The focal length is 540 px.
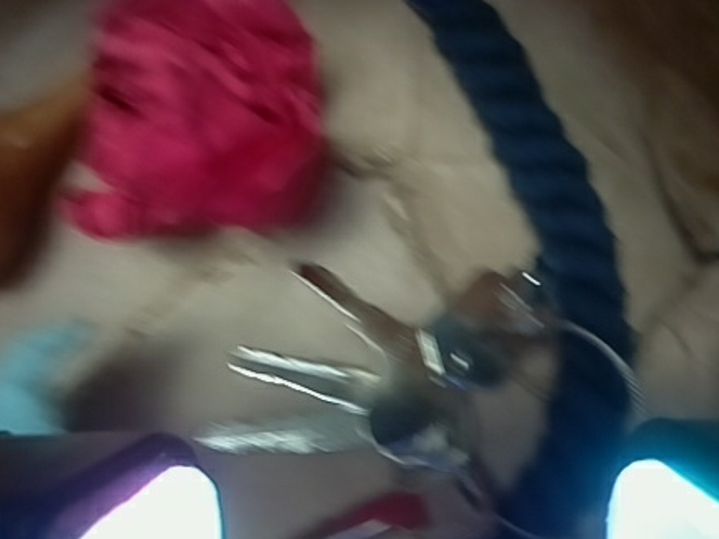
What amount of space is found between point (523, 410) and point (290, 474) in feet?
0.190

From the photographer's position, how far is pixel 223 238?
0.134m

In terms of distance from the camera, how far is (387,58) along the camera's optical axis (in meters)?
0.139

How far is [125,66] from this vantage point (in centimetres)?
10.3

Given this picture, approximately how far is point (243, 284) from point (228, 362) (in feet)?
0.063

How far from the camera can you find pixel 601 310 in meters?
0.132

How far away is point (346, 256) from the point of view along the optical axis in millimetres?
134

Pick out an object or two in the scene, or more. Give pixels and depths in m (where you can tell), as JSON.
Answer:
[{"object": "keys", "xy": [392, 387], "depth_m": 0.130}, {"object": "dark rope", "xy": [546, 233]}]

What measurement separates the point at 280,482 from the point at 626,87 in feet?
0.441

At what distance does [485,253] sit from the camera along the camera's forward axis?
0.440 ft

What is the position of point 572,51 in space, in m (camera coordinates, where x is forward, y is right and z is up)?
(0.140, 0.057, 0.058)

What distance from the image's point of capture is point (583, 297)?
0.132 metres

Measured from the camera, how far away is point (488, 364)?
0.428 feet

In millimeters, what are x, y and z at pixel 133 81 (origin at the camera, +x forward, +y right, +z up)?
(102, -42, 35)

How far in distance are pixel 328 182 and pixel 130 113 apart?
4.9 cm
